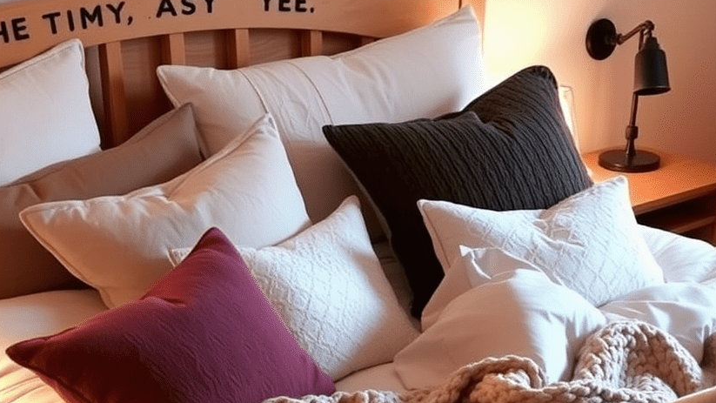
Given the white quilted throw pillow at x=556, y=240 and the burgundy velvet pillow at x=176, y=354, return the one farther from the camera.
The white quilted throw pillow
